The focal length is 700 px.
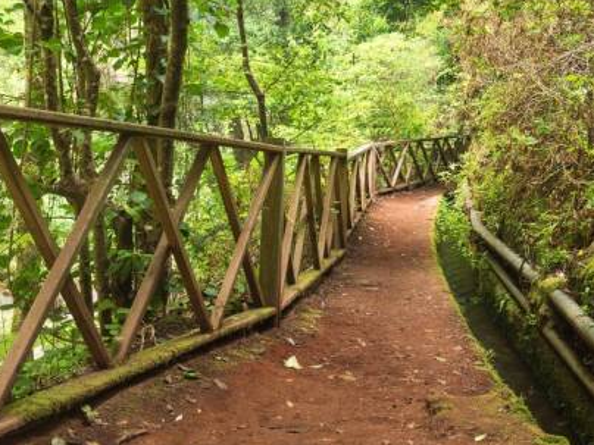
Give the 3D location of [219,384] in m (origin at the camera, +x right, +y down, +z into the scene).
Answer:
(-0.48, 1.01, 4.44)

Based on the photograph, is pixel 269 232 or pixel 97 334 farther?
pixel 269 232

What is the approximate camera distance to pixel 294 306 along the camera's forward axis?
665 centimetres

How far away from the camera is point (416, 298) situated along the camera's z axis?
7851 mm

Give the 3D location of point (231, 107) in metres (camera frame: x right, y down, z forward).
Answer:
(-1.03, -1.82, 11.10)

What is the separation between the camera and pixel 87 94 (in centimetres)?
523

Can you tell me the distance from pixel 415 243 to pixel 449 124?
781 centimetres

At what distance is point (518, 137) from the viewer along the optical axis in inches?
288

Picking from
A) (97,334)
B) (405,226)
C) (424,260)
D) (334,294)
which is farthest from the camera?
(405,226)

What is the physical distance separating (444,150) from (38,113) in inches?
817

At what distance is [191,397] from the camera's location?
4.16 meters

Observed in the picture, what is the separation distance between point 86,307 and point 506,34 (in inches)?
313

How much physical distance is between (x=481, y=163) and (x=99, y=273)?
6812mm

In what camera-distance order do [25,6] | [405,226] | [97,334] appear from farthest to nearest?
[405,226] > [25,6] > [97,334]

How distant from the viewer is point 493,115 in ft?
29.8

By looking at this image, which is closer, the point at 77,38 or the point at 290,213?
the point at 77,38

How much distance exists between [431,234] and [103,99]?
8.57 m

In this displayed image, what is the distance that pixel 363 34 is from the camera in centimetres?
2323

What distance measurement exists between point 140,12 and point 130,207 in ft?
5.34

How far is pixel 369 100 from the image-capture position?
21.4 metres

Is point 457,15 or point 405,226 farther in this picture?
point 405,226

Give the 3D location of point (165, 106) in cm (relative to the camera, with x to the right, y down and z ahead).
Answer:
(-95, -84, 508)

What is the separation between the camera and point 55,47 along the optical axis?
14.7 ft
